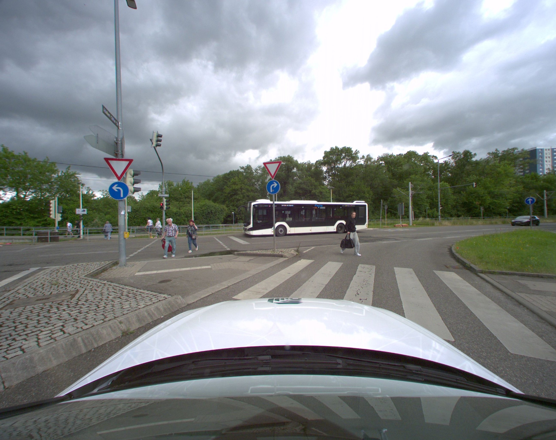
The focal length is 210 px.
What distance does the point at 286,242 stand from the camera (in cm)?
1297

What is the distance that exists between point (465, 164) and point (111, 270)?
98.2 meters

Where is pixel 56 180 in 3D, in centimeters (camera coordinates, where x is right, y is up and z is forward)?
(-2950, 497, 2729)

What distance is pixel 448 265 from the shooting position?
6.55m

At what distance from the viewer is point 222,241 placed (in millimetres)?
13975

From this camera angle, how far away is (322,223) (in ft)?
61.2

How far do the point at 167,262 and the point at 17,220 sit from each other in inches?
1315

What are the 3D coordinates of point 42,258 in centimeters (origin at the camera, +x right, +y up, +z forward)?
(-997, -163, 866)

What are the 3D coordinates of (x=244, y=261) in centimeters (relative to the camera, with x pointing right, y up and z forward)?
(-134, -149, 738)

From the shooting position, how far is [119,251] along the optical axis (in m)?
10.5

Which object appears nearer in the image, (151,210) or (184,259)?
(184,259)

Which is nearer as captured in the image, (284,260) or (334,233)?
(284,260)

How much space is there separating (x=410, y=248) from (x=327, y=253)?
4.45m

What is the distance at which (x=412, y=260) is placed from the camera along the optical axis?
23.9 feet

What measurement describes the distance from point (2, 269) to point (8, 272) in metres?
1.00

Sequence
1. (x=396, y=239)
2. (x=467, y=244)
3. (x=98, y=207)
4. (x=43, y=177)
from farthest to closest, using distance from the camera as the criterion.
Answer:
(x=98, y=207) > (x=43, y=177) > (x=396, y=239) > (x=467, y=244)

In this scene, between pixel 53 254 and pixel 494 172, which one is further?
pixel 494 172

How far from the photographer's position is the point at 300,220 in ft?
60.7

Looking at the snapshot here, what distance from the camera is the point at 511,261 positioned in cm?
611

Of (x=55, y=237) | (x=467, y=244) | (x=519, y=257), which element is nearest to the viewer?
(x=519, y=257)

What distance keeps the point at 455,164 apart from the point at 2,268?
10325 centimetres

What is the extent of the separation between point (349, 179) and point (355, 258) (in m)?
65.6

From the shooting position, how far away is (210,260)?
774 centimetres
